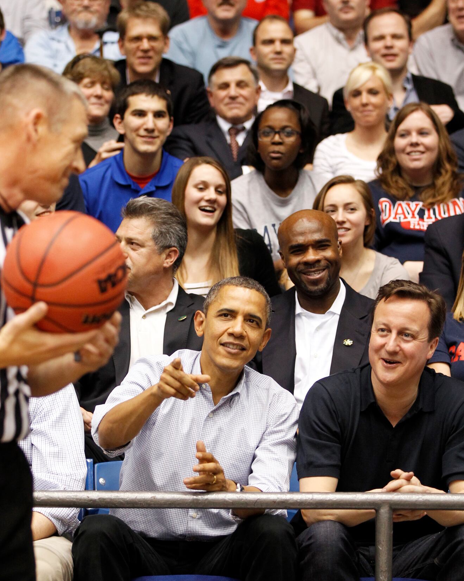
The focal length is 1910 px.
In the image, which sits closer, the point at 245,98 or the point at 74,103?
the point at 74,103

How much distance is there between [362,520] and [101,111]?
6.13 meters

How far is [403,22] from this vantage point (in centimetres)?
1379

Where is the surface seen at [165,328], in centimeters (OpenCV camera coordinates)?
(-30, 18, 875)

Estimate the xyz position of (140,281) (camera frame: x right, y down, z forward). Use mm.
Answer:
(-426, -43, 8897)

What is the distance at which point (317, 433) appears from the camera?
724cm

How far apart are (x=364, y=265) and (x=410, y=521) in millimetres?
2988

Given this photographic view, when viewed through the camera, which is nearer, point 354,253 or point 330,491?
point 330,491

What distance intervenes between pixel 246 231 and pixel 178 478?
3625 mm

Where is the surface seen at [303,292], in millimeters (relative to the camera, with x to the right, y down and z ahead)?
(341, 8, 9166)

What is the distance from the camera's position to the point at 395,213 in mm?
11202

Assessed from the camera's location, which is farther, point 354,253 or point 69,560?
point 354,253

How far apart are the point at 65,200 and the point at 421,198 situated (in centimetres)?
214

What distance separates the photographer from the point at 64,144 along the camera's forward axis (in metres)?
4.55

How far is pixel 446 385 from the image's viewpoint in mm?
7524

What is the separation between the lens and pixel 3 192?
4554 millimetres

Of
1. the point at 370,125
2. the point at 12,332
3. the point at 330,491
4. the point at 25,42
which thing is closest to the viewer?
the point at 12,332

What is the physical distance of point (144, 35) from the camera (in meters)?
13.1

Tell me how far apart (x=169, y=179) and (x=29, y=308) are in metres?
7.20

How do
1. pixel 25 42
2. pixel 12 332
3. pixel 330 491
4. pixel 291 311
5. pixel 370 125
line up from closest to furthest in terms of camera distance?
pixel 12 332 → pixel 330 491 → pixel 291 311 → pixel 370 125 → pixel 25 42

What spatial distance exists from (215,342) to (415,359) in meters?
0.78

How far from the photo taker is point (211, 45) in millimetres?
14830

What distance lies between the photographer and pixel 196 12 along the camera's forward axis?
16.3 m
